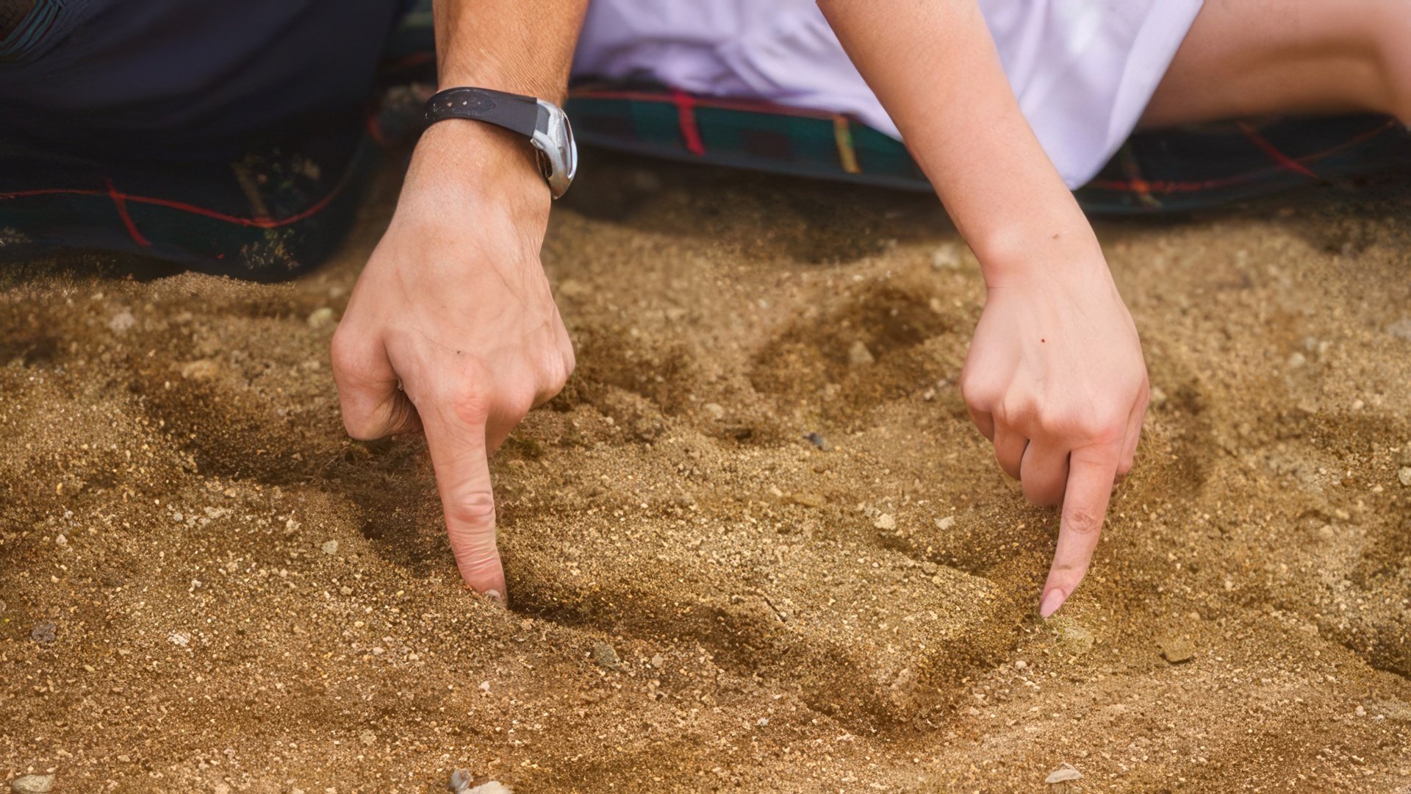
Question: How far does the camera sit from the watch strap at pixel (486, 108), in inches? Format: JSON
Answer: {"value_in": 26.1}

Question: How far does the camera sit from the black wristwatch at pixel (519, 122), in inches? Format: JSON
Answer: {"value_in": 26.2}

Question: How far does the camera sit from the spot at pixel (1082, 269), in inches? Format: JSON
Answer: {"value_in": 25.4}

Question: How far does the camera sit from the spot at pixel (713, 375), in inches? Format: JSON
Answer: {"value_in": 31.4}

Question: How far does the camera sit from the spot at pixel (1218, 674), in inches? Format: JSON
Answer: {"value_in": 26.0}

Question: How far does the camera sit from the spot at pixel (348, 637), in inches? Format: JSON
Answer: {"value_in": 25.1}

